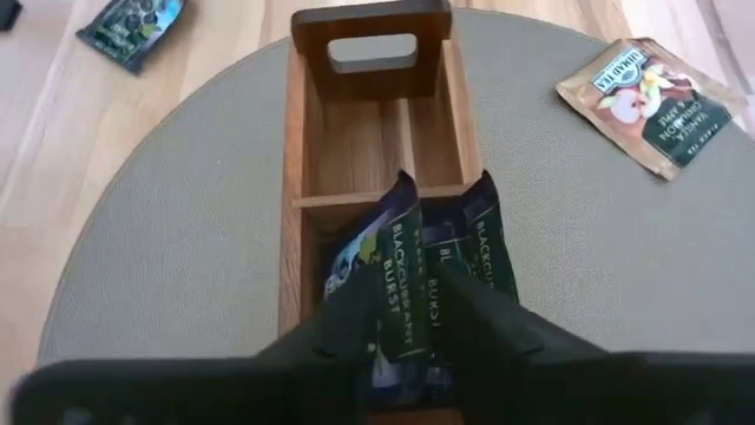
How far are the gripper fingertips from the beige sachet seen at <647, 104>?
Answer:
around 18.7 centimetres
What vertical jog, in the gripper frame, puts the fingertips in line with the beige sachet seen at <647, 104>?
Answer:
4.0 centimetres up
